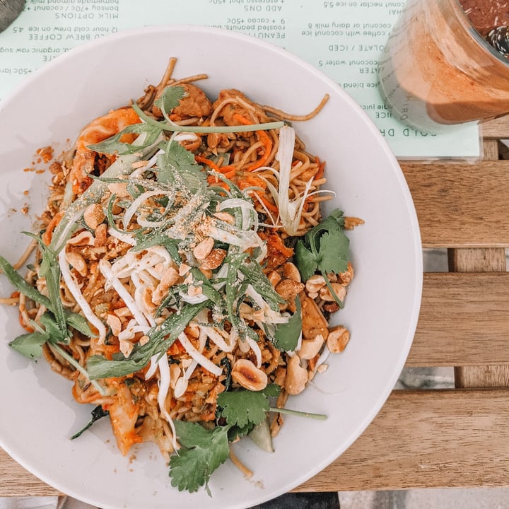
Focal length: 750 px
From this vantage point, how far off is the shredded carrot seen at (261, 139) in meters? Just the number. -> 0.37
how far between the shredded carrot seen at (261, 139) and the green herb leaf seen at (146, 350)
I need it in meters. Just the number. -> 0.12
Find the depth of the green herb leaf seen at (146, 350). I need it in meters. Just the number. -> 0.34
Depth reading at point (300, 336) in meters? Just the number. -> 0.36
